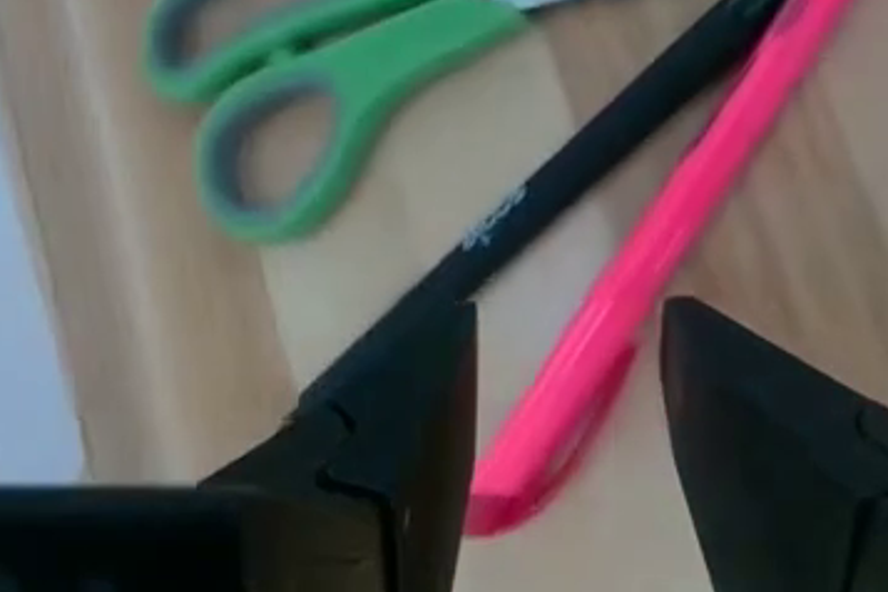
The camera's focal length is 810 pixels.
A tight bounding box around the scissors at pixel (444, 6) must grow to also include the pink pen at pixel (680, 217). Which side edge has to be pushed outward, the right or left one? Right
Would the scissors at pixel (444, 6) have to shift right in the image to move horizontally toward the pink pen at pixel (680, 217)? Yes
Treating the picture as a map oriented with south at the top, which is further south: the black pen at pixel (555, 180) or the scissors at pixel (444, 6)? The scissors
